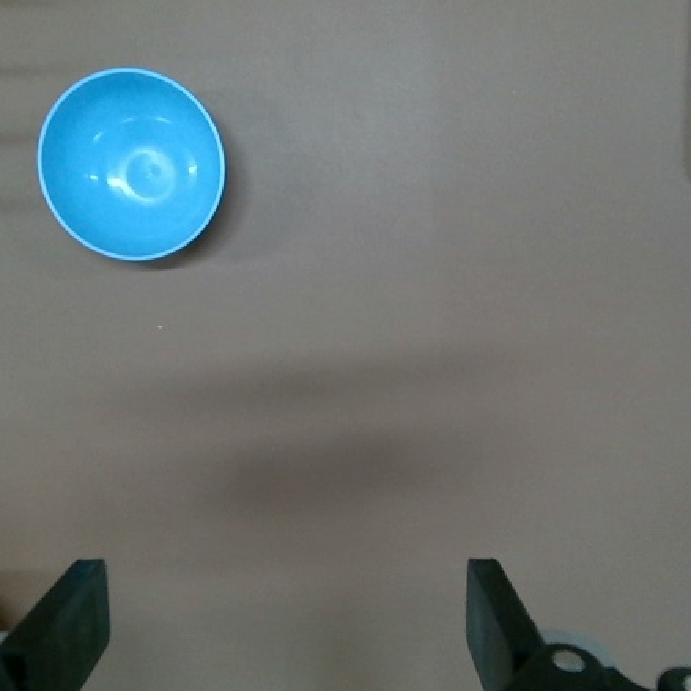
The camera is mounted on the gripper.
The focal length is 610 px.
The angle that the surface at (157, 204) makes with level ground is 9°.
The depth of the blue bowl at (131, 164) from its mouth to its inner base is 3.8 cm.
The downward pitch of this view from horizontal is 79°.
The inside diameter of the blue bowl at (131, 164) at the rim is 12.6 cm.
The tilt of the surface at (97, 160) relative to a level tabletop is 30°.
